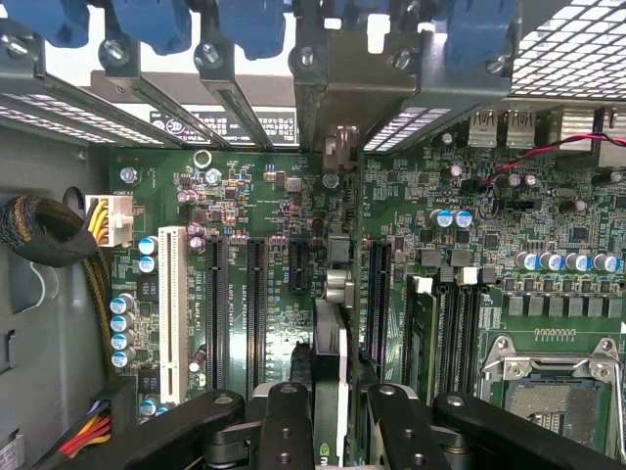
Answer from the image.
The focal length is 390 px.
### How far does the camera sit from the green motherboard at (469, 196)?
a. 194 mm
b. 349 mm
a.

### Is the gpu at (331, 368) nearer the camera than pixel (61, 378), or is it the reverse?
a. the gpu at (331, 368)
b. pixel (61, 378)
a.

### What's the range from the camera to pixel (79, 201)?
a. 181 mm
b. 349 mm
a.

### How far off is the green motherboard at (469, 196) from pixel (61, 378)?
a. 209 mm
b. 315 mm
a.

### Pixel (291, 176) is less than 400 mm from camera, true?
a. Yes
b. No
a.

### Compute the depth of pixel (310, 245) in camera coordinates.
a. 425 mm
b. 925 mm
c. 90 mm
d. 195 mm
d.

### Which one is more distant from the lens: pixel (156, 165) or pixel (207, 429)?
a. pixel (156, 165)
b. pixel (207, 429)
a.

